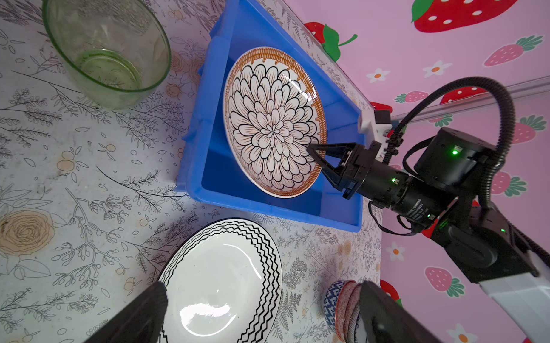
Measure how much further back the spot at pixel (446,210) is relative to the spot at pixel (85,321).
(A) 4 cm
(B) 33 cm
(C) 17 cm
(D) 8 cm
=> D
Now find how far the spot at pixel (407,301) is from the spot at pixel (154,100).
(A) 42 cm
(B) 90 cm
(C) 192 cm
=> B
Is the distance from the camera to the spot at pixel (154,100) greater than the distance to the spot at pixel (370,81)?
(A) Yes
(B) No
=> B
The spot at pixel (407,301) or the spot at pixel (483,267): which one is nearer the camera?
(A) the spot at pixel (407,301)
(B) the spot at pixel (483,267)
=> B
Report the depth value at the spot at pixel (160,203).
(A) 14 cm
(B) 25 cm
(C) 47 cm
=> B
